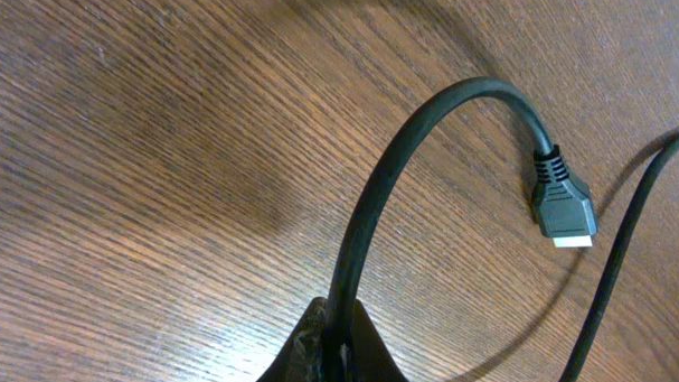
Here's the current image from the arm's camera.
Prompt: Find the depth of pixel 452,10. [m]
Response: 0.120

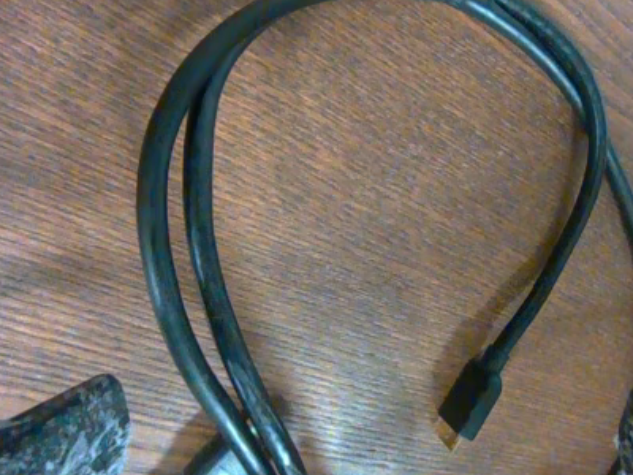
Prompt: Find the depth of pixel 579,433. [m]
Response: 0.187

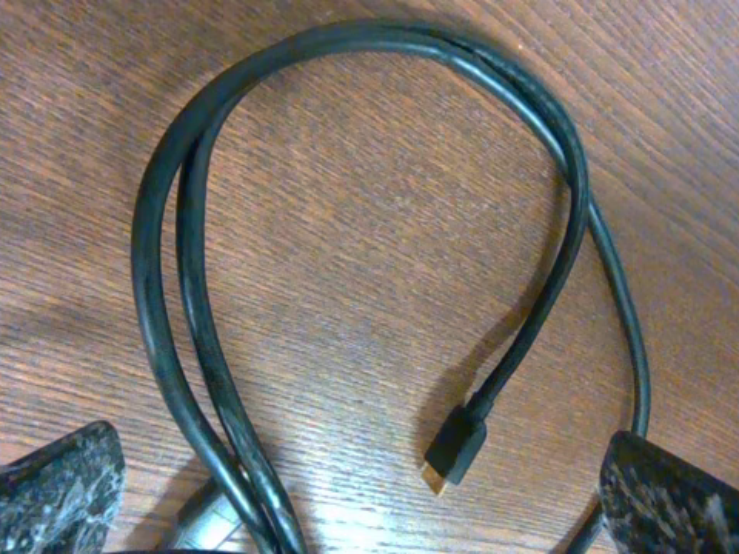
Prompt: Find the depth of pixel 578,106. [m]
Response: 0.167

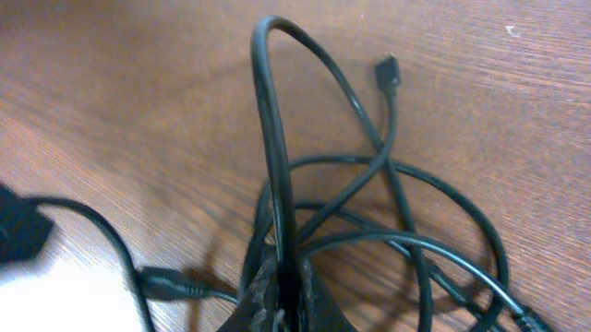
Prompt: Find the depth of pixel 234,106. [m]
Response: 0.247

